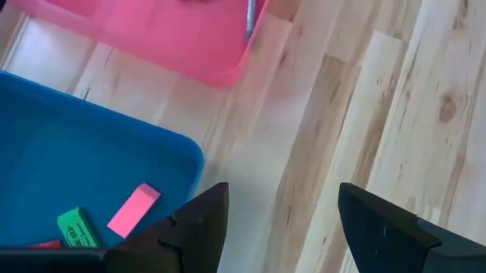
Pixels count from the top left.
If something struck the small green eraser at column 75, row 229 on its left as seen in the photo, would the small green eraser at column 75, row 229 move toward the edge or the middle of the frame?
the middle
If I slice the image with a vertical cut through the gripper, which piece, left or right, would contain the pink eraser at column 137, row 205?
left
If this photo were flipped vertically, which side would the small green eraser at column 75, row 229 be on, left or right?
left
